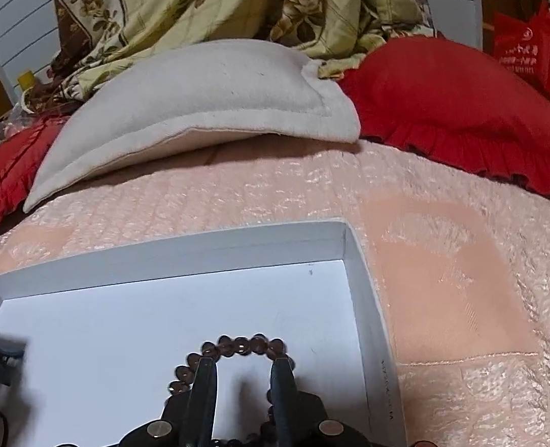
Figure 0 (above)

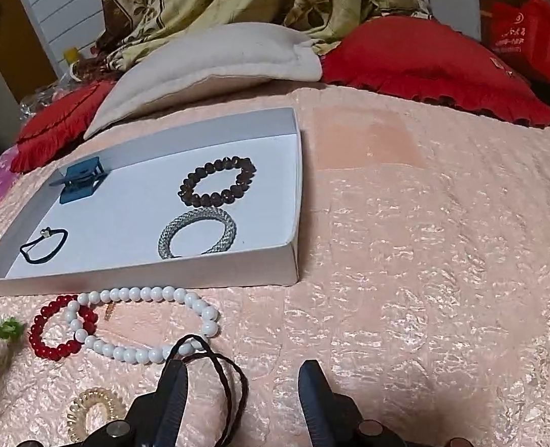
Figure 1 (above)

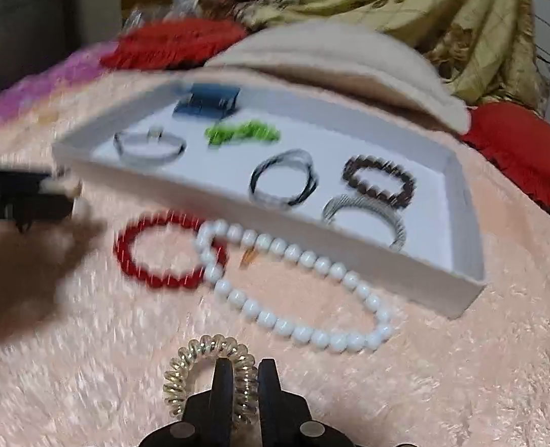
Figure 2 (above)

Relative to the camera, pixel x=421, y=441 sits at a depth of 0.109 metres.
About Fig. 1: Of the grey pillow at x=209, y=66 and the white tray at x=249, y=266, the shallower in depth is the white tray.
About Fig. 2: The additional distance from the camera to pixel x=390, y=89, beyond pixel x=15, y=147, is 0.122 metres.
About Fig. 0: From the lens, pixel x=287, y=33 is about 0.755 metres away.
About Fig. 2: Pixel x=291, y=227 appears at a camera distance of 0.177 metres.
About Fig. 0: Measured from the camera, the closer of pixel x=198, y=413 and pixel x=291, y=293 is pixel x=198, y=413.
